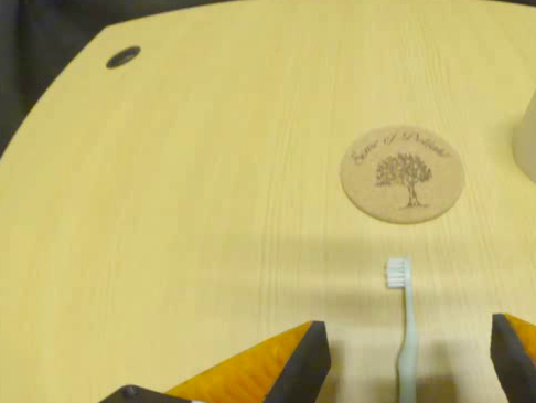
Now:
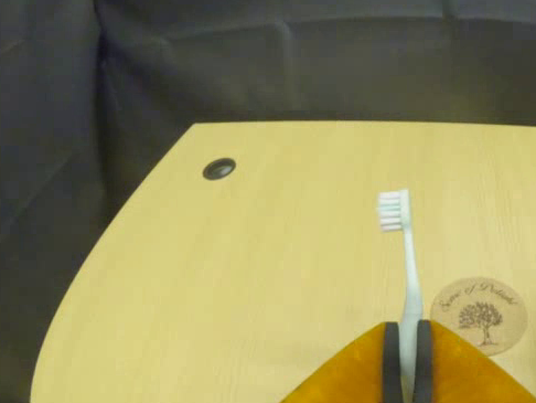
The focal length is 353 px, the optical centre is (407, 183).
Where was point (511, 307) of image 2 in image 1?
[442, 160]
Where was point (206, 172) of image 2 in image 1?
[110, 63]
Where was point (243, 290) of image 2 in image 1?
[133, 171]
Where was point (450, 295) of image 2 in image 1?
[365, 146]
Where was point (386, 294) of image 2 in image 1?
[287, 156]
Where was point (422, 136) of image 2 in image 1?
[343, 7]
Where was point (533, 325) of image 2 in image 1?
[471, 184]
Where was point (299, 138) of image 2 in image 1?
[210, 21]
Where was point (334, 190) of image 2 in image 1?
[240, 59]
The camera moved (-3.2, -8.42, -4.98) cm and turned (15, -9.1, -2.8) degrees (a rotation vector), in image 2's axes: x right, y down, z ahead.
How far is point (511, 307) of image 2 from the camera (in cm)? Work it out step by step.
In image 1: (442, 160)
Lens distortion: too large to triangulate
Depth by eye ~ 32.6 cm
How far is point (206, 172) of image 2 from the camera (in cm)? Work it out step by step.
In image 1: (110, 63)
Lens distortion: too large to triangulate
Depth by eye ~ 51.4 cm
